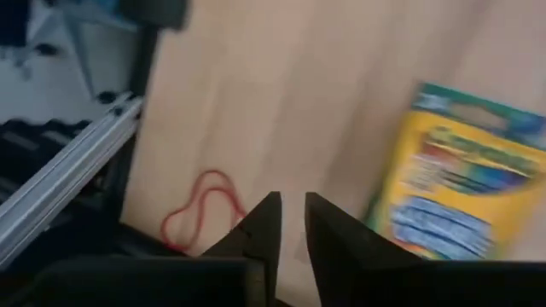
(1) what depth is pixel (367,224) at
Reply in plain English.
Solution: That's 16.4 cm.
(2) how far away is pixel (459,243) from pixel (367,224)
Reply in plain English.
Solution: Looks like 4.9 cm.
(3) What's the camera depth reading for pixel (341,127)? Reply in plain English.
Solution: Somewhere near 18.2 cm.
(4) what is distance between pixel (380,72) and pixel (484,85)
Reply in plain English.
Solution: The distance is about 5.8 cm.
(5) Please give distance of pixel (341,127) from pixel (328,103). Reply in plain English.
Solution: My estimate is 1.8 cm.
